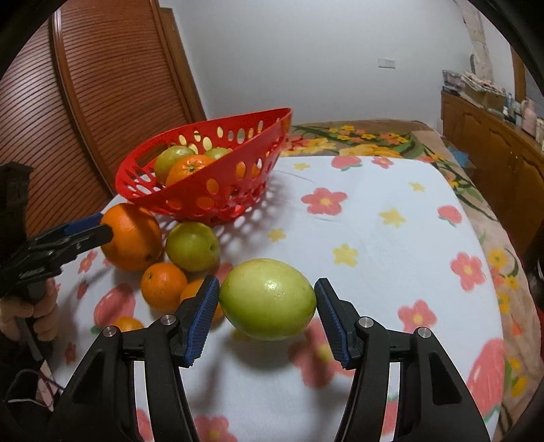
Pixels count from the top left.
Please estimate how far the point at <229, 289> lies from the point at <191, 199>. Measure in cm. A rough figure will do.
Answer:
Straight line: 10 cm.
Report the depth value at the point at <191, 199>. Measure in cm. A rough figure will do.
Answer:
Close to 17 cm.
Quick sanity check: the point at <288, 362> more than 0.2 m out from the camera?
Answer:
Nope
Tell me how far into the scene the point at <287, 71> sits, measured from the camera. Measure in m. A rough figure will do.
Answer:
The depth is 1.55 m.
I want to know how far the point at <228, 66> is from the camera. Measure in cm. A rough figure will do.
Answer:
161 cm.
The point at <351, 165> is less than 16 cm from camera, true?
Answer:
Nope
